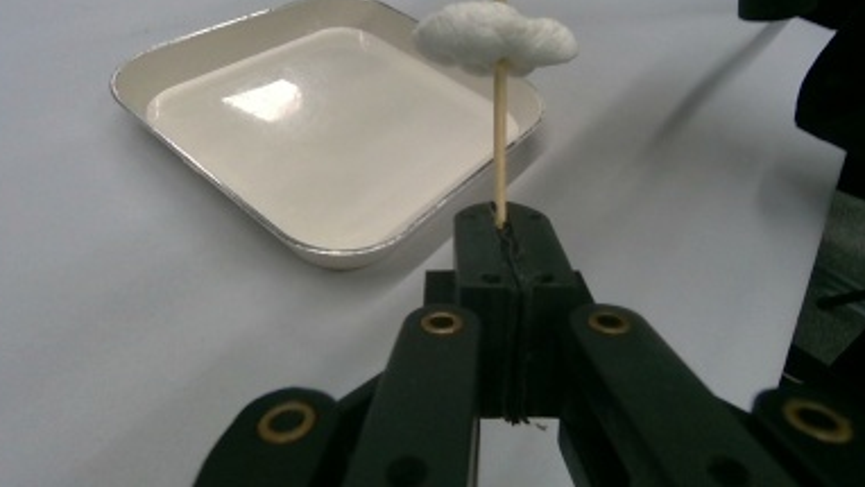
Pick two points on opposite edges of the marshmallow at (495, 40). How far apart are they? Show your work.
True size: about 1.2 cm
Opposite edges: (495, 3), (495, 62)
Size in the image = 62 - 3 = 59 px
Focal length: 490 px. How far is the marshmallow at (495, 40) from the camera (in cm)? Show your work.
Distance from the camera = focal length * true size / size in the image = 490 * 1.2 / 59 = 10.0 cm
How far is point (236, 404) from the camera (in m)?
0.141
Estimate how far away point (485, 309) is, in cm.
8.1
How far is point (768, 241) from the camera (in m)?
0.226
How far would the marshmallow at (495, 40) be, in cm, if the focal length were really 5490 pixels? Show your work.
Distance from the camera = focal length * true size / size in the image = 5490 * 1.2 / 59 = 111.7 cm
